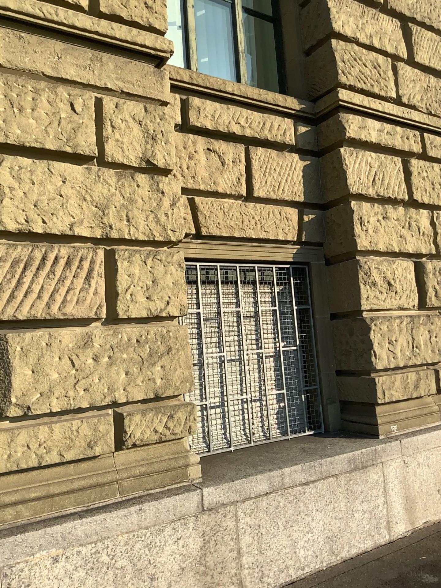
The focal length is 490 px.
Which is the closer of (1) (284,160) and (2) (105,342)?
(2) (105,342)

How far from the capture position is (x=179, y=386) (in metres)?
3.12

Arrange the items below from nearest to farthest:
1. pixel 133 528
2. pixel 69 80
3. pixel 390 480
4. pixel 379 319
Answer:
pixel 133 528 < pixel 69 80 < pixel 390 480 < pixel 379 319

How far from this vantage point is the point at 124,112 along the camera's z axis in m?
3.25

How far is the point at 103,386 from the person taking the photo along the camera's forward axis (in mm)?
2871

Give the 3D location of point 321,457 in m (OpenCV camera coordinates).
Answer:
(0.76, 1.26, 3.62)

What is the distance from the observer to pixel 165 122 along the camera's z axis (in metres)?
3.41

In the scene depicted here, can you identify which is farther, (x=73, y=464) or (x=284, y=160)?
(x=284, y=160)

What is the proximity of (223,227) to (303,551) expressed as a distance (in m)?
2.43

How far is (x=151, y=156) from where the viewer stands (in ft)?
10.8

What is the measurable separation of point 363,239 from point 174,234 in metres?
1.86

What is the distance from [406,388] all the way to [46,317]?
3.11 m

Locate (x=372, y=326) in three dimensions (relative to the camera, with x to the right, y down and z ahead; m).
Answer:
(1.31, 0.33, 4.18)

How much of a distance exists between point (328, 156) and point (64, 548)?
3661 millimetres

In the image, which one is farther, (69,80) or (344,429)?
(344,429)

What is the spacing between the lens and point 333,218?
4438mm

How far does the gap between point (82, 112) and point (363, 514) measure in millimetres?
3417

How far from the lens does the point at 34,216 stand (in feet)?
9.20

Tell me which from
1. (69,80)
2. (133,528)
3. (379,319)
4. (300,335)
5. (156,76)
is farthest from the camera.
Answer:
(300,335)

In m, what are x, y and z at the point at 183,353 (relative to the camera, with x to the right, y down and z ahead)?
(-0.23, 0.43, 3.17)

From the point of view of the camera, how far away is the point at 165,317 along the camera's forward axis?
124 inches

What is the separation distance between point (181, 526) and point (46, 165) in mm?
2270

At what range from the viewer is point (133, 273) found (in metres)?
3.07
